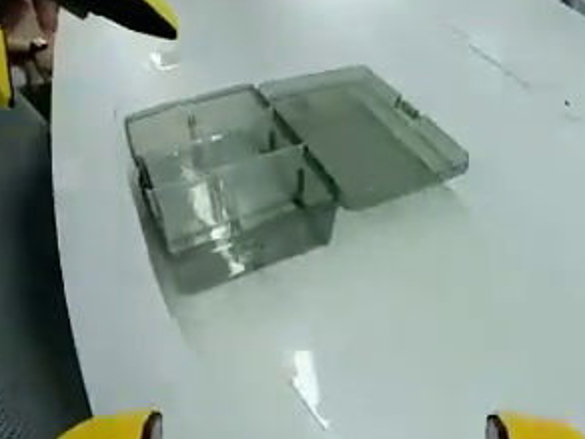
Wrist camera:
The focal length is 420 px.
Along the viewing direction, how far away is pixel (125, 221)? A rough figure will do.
31 centimetres
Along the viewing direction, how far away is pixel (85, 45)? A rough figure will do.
54 centimetres
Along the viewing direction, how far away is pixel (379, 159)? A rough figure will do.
32 centimetres
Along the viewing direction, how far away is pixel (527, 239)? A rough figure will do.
31 centimetres
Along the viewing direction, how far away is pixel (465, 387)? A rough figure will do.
23 centimetres
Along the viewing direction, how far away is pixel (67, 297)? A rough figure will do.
26 centimetres
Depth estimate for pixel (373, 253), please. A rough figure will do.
29 centimetres
